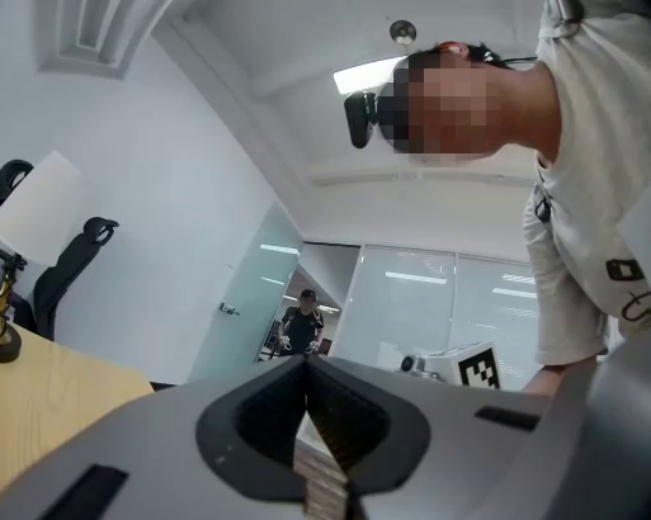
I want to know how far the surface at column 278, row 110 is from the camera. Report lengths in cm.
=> The camera is 208.2 centimeters from the surface at column 278, row 110.
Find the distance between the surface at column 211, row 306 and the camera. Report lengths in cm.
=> About 153.7 centimeters from the camera.
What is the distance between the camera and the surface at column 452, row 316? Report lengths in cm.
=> I'd say 169.7 centimeters.
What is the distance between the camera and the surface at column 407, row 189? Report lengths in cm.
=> 259.0 centimeters, roughly.
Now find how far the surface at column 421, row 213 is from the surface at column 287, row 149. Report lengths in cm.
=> It comes to 198.5 centimeters.
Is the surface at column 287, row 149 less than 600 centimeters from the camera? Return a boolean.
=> true
